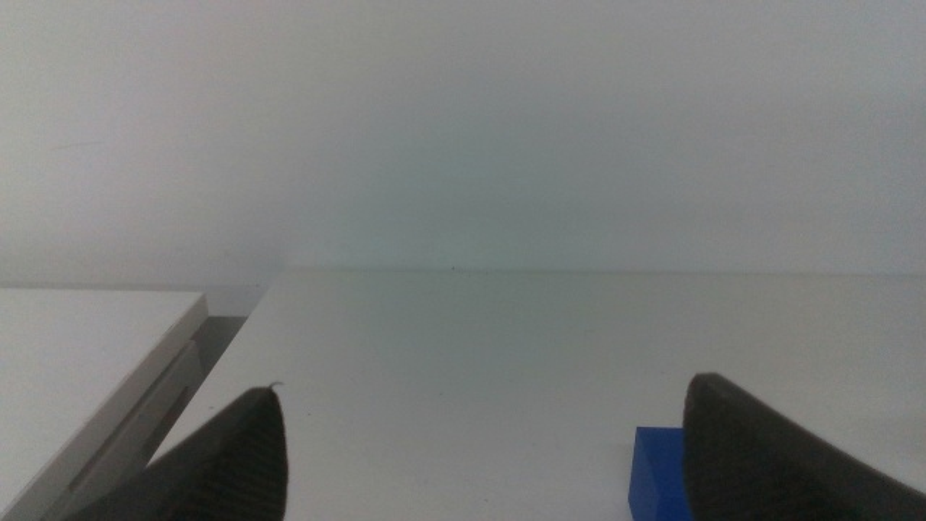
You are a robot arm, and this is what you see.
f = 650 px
Q: how to center the jaws on the blue cube? left or right, up or down, how much
a: 9.0 centimeters right, then 14.3 centimeters up
b: 9.0 centimeters right, then 14.3 centimeters down
c: 9.0 centimeters left, then 14.3 centimeters down
d: 9.0 centimeters left, then 14.3 centimeters up
A: b
Q: Is the gripper going to be short of the blue cube even after moving 30 centimeters in the direction it points?
a: Yes
b: No
A: b
